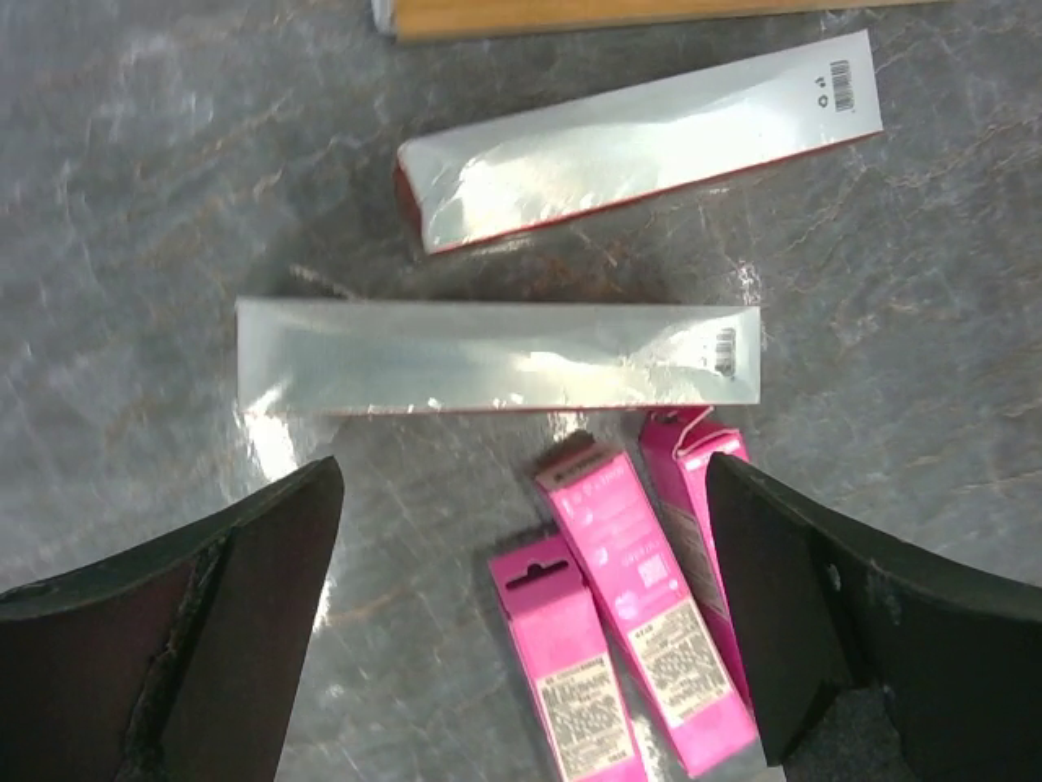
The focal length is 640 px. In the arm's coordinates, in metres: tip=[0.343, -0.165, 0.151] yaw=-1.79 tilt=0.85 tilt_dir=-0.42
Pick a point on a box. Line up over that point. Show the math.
Box: at (544, 595)
Where the gripper would land: (457, 418)
Error right in the picture ≈ 0.033 m
Error up in the picture ≈ -0.075 m
Picture right, in the arm's axes = (cos(yaw), sin(yaw)) = (cos(-1.79), sin(-1.79)) = (-0.217, -0.976)
Picture up, in the arm's axes = (-sin(yaw), cos(yaw)) = (0.976, -0.217)
Move = error right × picture right + error up × picture up = 0.033 × (-0.217, -0.976) + (-0.075) × (0.976, -0.217) = (-0.080, -0.016) m
New position = tip + move = (0.343, -0.165) + (-0.080, -0.016) = (0.263, -0.181) m
Length of the move = √((-0.080)² + (-0.016)²) = 0.082 m
Lined up before the move (within 0.02 m)? 0.082 ≥ 0.02, so no
